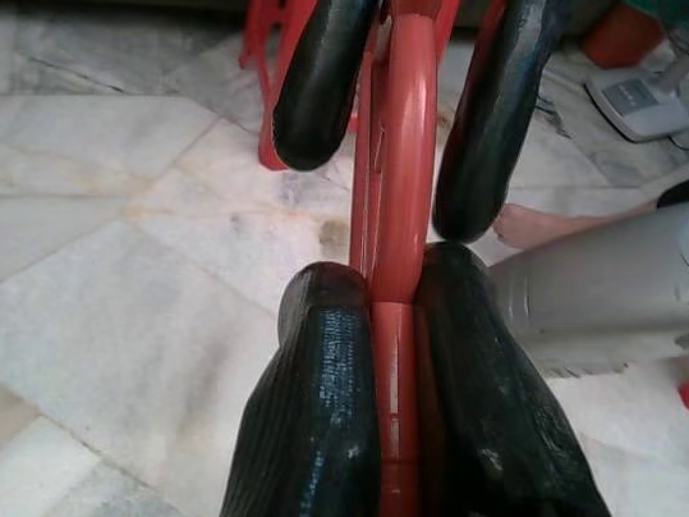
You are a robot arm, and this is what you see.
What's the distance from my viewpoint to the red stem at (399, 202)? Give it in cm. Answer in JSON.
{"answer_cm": 8.5}
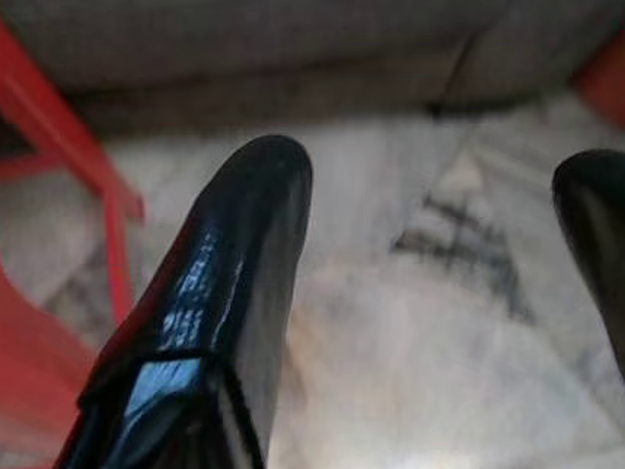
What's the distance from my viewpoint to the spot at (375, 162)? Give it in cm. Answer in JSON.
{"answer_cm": 81.7}
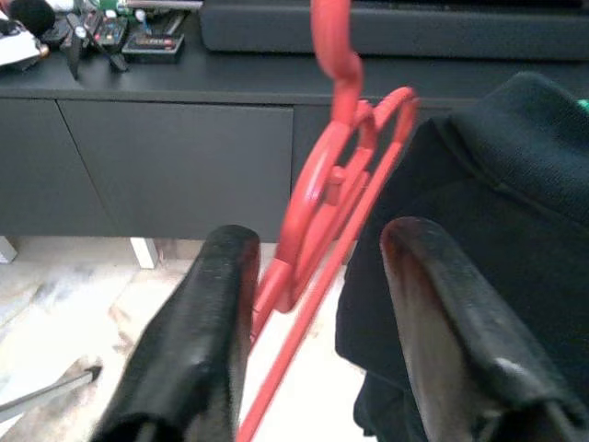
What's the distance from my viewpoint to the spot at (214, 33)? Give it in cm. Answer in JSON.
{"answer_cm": 65.5}
